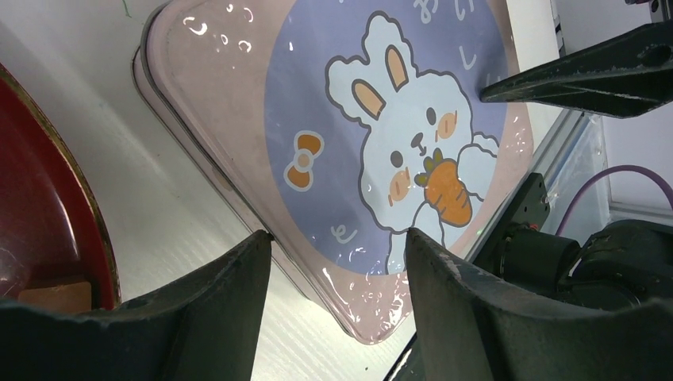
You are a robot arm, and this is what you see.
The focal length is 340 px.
TCP lateral offset to the red plate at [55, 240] = 112 millimetres left
